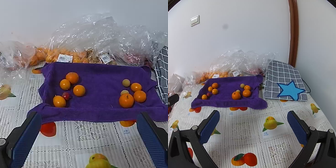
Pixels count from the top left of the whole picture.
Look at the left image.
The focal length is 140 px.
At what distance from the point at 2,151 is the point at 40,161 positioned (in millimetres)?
227

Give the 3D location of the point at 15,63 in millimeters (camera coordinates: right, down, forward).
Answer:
(-237, -66, 436)

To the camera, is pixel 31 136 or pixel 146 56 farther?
pixel 146 56

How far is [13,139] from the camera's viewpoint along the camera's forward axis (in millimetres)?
77

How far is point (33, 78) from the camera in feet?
1.499

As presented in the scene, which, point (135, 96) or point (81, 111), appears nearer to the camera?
point (81, 111)

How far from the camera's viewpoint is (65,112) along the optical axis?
0.328m

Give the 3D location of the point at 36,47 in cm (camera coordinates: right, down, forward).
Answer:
(-20.8, -15.5, 57.0)

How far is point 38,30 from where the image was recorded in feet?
1.787

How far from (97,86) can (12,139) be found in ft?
1.251

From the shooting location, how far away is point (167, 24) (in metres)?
0.609

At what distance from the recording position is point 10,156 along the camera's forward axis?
6.5 cm

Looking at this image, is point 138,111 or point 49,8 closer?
point 138,111

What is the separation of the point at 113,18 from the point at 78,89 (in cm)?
37.5

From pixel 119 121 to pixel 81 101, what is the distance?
12.0 centimetres

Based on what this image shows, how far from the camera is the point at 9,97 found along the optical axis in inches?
14.85

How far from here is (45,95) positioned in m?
0.355
